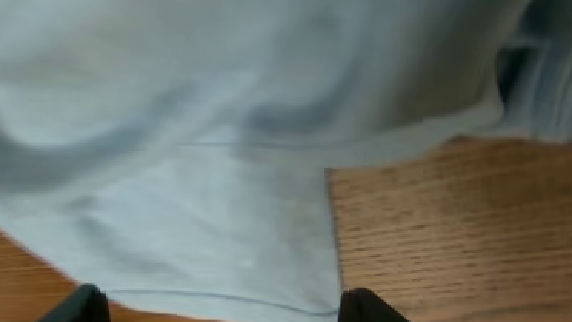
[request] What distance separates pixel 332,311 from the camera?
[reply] 19.6 cm
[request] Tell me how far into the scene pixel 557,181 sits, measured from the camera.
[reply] 15.2 cm
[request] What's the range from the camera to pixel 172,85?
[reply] 16.4 cm
